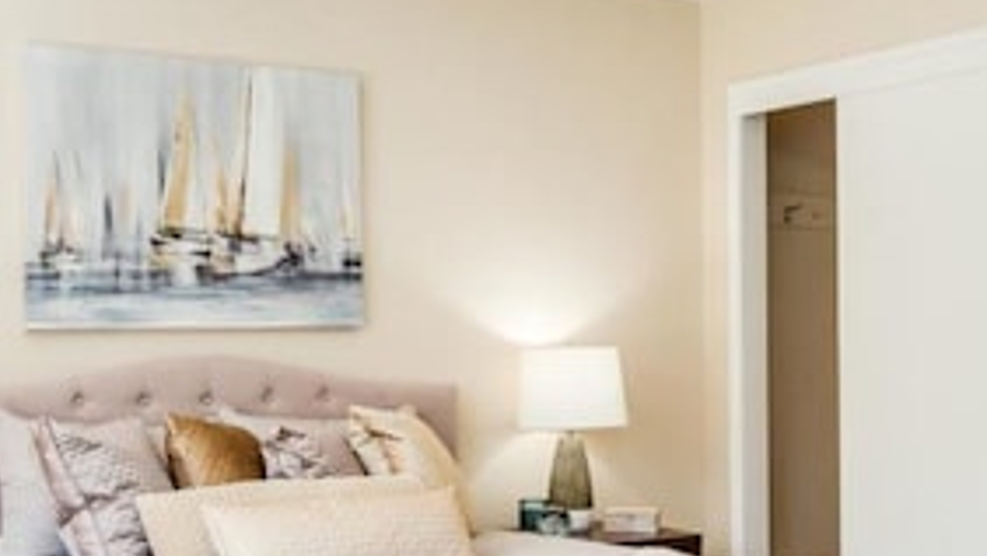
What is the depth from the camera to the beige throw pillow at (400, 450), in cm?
406.6
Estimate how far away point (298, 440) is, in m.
3.928
